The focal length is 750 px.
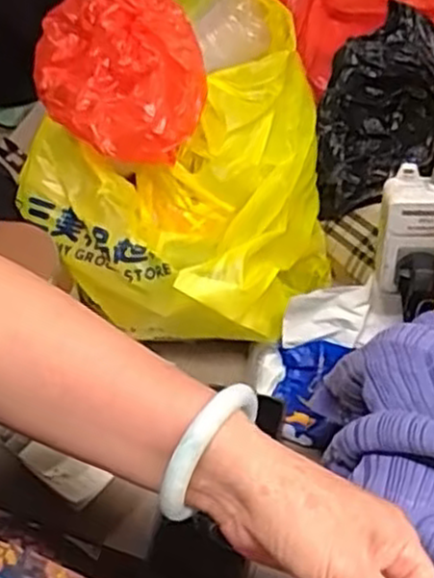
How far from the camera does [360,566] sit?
1.009 ft

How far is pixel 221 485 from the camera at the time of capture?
329mm

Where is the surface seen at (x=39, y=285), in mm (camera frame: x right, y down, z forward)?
(-88, -2, 378)

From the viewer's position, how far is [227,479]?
326 millimetres

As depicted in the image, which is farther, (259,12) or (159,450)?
(259,12)

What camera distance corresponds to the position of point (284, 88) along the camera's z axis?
2.282 feet

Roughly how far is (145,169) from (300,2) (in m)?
0.265

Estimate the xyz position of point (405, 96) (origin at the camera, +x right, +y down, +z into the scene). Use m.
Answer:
(0.178, -0.181, 0.705)

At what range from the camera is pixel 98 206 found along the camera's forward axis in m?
0.626

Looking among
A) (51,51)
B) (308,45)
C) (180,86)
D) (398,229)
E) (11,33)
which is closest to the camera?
(398,229)

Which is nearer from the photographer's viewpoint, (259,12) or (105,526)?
(105,526)

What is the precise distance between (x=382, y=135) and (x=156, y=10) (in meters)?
0.241

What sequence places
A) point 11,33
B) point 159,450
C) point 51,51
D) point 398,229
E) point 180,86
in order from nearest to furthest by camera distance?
point 159,450 → point 398,229 → point 180,86 → point 51,51 → point 11,33

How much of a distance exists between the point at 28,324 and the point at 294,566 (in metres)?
0.167

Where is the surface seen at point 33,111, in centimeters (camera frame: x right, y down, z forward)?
(-40.9, -39.6, 169.7)

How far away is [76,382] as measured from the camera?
35.1 centimetres

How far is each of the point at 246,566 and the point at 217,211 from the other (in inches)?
12.06

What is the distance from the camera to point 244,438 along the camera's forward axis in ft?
1.098

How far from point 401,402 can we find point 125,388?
0.160 m

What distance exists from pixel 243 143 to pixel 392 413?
1.037ft

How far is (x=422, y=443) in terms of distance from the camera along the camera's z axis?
384mm

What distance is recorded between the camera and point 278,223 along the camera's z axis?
25.67 inches
